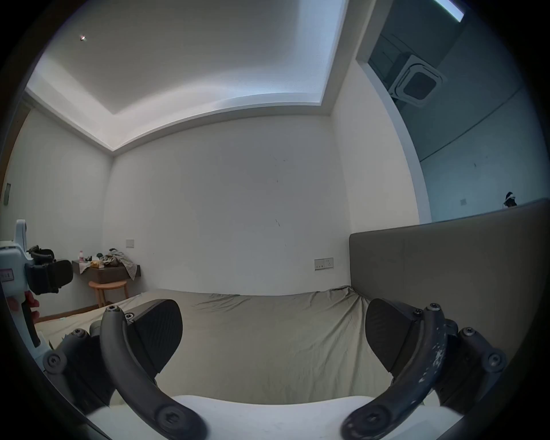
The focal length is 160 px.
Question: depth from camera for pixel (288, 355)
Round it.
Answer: 53cm

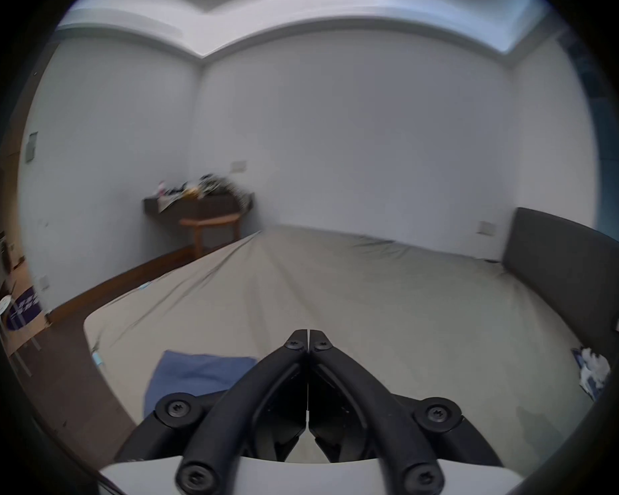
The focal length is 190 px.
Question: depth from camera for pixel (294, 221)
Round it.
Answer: 157cm

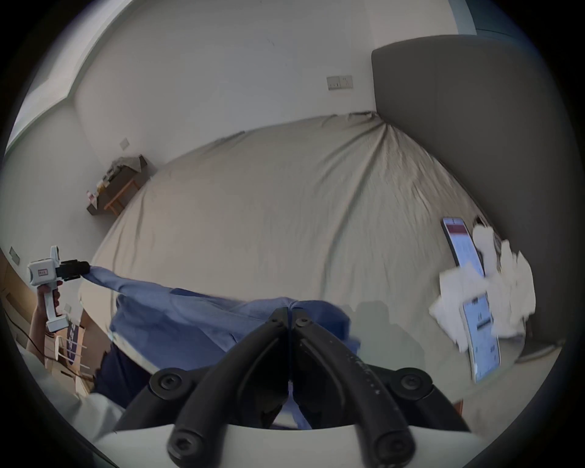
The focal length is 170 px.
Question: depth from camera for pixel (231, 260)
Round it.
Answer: 39cm

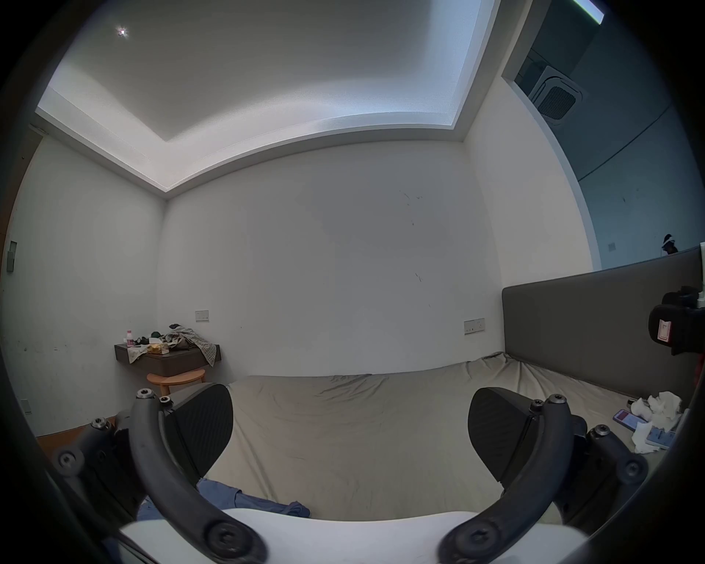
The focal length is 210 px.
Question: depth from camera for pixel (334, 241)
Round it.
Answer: 149cm

